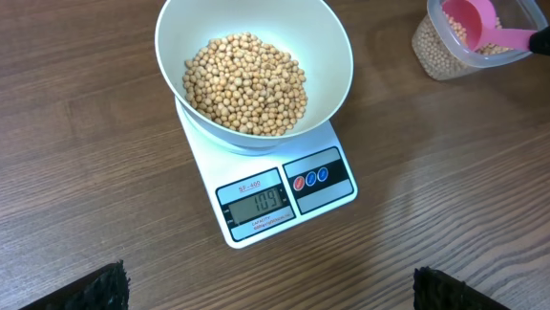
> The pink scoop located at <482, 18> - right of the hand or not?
Yes
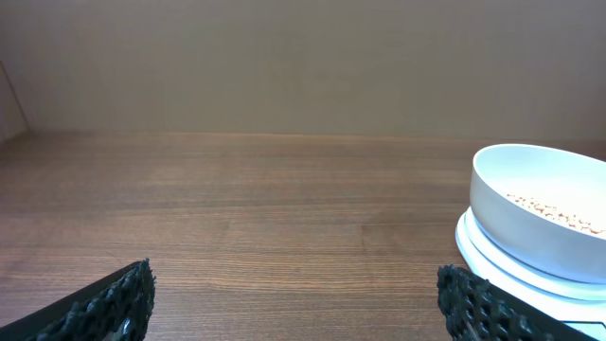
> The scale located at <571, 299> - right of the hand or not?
Yes
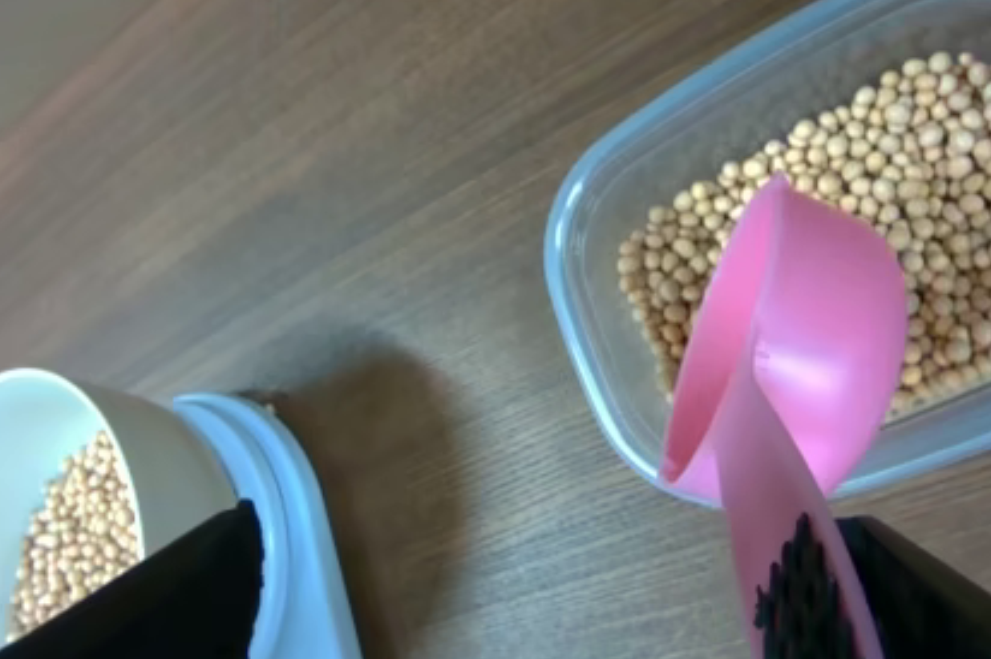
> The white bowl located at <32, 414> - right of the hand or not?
No
